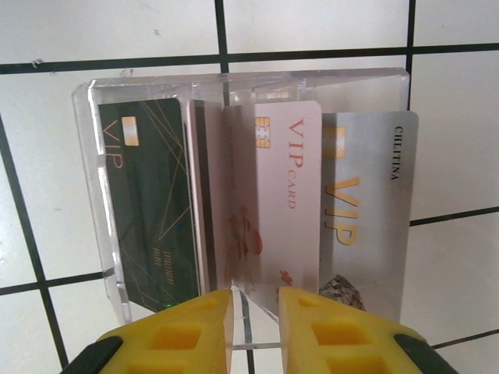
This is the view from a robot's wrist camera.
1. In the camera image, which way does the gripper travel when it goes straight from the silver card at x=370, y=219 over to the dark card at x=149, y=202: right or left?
Left
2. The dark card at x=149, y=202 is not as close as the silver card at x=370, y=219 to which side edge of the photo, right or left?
Right
